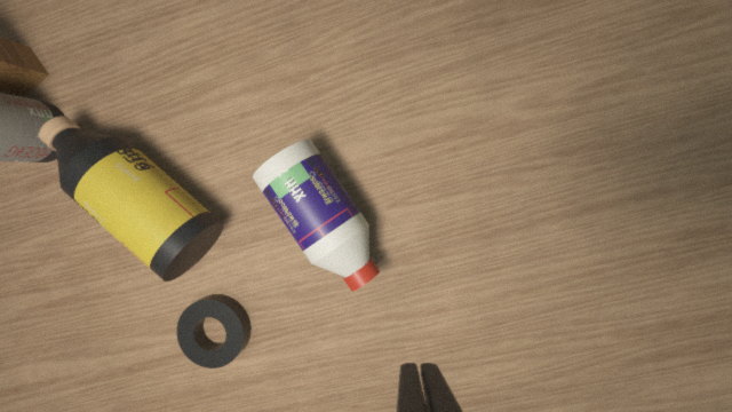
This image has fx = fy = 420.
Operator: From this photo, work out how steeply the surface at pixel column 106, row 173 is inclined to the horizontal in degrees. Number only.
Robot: 28
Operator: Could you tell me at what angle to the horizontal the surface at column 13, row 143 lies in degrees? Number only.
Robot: 90
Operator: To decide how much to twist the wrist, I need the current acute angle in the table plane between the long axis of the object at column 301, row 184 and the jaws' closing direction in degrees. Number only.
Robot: 55
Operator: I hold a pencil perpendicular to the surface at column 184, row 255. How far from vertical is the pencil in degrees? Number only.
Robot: 90
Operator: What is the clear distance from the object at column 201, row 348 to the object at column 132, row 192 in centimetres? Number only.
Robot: 2.8
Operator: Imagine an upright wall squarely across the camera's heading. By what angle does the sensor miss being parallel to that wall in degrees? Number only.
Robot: 82
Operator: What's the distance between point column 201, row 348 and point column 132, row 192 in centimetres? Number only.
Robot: 15.8
